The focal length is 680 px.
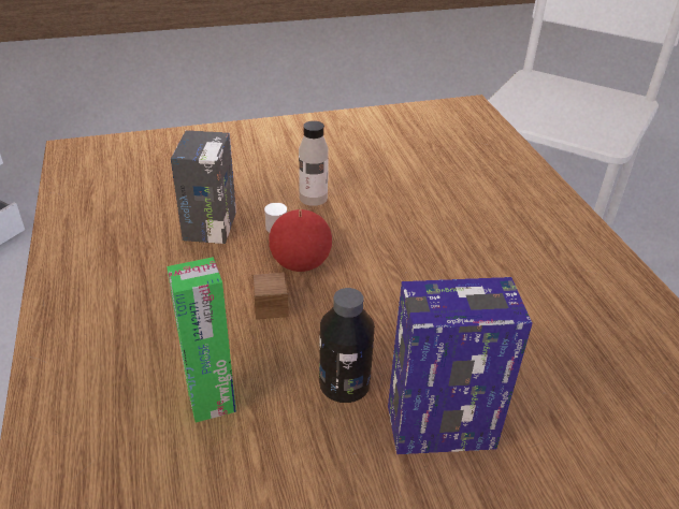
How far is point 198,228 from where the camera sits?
940 mm

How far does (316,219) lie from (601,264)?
0.394m

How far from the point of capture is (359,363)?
27.83 inches

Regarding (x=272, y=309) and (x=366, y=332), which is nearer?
(x=366, y=332)

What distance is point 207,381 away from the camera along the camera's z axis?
0.682 meters

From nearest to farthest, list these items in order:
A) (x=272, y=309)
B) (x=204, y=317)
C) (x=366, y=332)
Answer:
(x=204, y=317)
(x=366, y=332)
(x=272, y=309)

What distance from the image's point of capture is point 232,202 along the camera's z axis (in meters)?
0.981

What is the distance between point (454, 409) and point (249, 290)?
13.18 inches

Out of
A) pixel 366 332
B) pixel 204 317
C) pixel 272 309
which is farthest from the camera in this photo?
pixel 272 309

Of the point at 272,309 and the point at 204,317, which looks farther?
the point at 272,309

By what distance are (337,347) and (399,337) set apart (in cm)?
7.1

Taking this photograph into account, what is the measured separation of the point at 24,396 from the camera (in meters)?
0.733

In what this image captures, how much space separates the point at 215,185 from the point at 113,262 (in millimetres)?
179

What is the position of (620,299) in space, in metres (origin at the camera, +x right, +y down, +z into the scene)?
(0.359, 0.057, 0.887)

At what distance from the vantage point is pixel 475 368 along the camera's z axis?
24.41 inches

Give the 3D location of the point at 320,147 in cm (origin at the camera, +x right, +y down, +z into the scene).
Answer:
(-2.7, -15.4, 97.8)

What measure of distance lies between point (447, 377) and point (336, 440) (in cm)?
15.1

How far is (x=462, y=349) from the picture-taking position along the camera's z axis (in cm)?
60.2

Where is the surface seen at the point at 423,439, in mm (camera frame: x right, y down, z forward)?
(83, 184, 680)

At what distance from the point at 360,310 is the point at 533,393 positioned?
229 mm

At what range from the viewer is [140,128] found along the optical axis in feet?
9.282

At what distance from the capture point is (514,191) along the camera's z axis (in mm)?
1077
